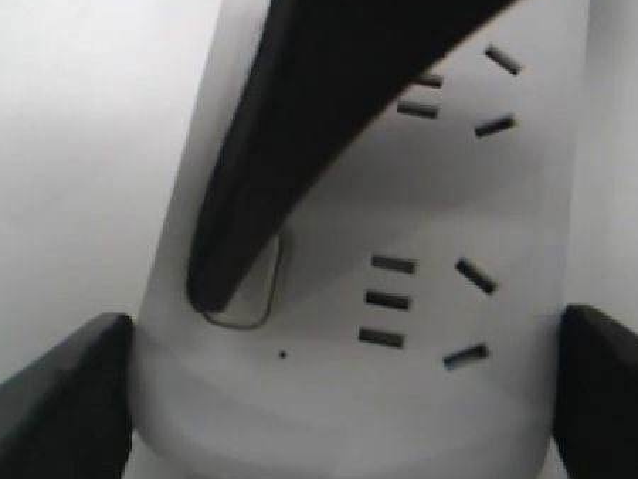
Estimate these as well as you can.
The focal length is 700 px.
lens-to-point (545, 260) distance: 5 inches
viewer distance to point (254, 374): 4 inches
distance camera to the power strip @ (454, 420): 4 inches
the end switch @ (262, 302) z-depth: 4 inches
